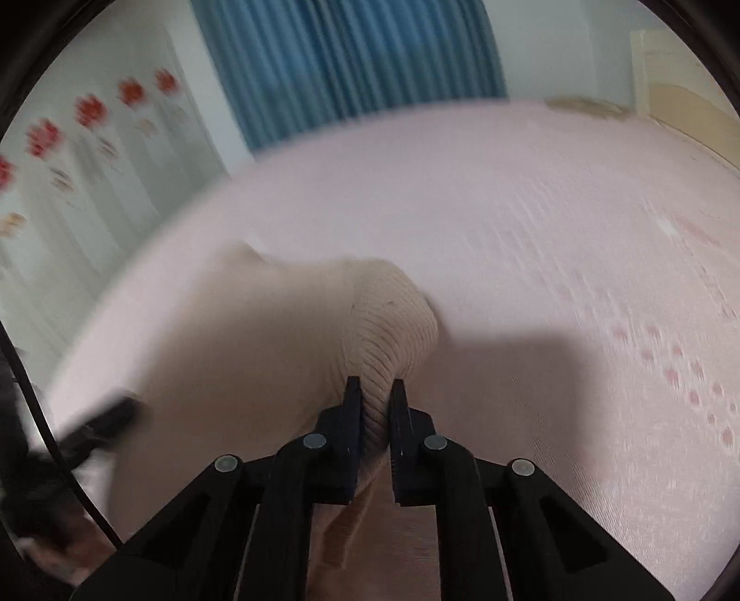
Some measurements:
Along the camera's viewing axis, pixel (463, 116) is seven hundred fifteen millimetres out.
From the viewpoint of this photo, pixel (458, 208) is three hundred two millimetres away.
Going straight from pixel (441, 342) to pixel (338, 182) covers four hundred two millimetres.
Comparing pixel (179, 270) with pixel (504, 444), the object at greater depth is pixel (179, 270).
